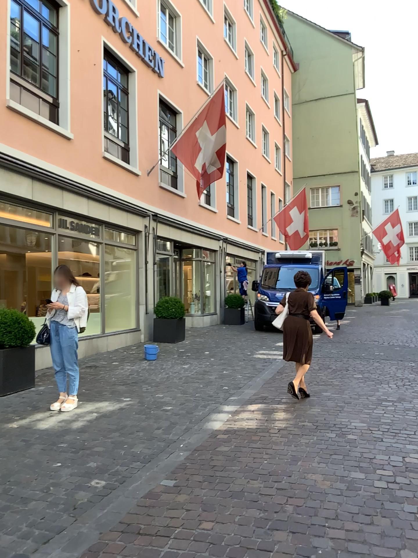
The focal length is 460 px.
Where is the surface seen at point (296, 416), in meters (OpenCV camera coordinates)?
(0.88, 1.41, 4.72)

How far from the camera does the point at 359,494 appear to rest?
2.98 m

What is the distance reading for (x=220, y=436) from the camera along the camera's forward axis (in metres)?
4.21

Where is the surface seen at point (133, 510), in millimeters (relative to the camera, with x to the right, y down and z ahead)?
(-479, 1445, 2885)

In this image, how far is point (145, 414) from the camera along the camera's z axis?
4.97 metres

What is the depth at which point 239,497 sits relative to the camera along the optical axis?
2992mm

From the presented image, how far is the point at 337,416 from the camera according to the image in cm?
468

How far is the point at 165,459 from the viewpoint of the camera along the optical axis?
3.70 metres

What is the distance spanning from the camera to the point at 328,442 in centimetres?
394

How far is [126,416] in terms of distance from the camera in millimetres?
4891

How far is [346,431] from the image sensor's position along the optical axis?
166 inches

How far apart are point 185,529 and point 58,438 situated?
2.01m

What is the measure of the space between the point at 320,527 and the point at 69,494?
64.3 inches

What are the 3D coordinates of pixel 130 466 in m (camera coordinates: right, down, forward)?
(-0.61, 1.46, 3.58)
